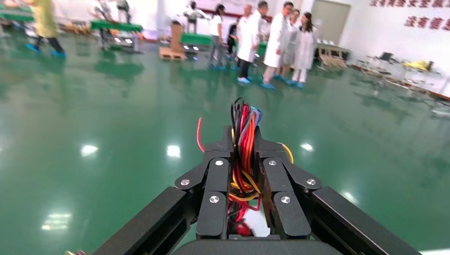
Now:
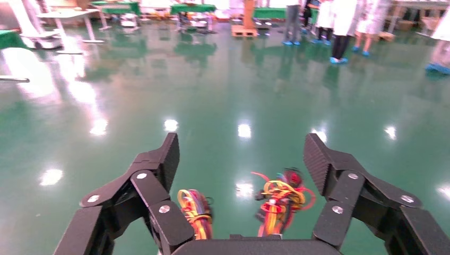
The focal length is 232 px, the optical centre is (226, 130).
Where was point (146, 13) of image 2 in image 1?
[60, 24]
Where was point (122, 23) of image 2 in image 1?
[27, 32]
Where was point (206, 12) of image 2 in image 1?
[132, 31]
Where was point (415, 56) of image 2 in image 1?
[316, 85]
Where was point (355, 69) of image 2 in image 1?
[272, 95]
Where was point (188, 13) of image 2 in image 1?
[112, 30]
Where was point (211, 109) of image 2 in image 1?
[135, 133]
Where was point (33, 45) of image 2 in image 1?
out of view
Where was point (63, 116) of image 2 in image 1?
out of view
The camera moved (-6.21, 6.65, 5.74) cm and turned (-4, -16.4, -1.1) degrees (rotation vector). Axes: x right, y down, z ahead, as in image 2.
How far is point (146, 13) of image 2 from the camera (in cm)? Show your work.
Match in image 1: (60, 24)
Lens distortion: small
Without the rotation = (60, 24) rotated by (4, 16.4, 1.1) degrees = (144, 18)
Disparity in y = 18 − 13 = 5 px, too small to triangulate
Depth by eye ≈ 476.3 cm
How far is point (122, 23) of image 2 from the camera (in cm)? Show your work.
Match in image 1: (27, 32)
Lens distortion: small
Without the rotation = (27, 32) rotated by (4, 16.4, 1.1) degrees = (120, 28)
Disparity in y = 28 − 23 = 5 px, too small to triangulate
Depth by eye ≈ 465.3 cm
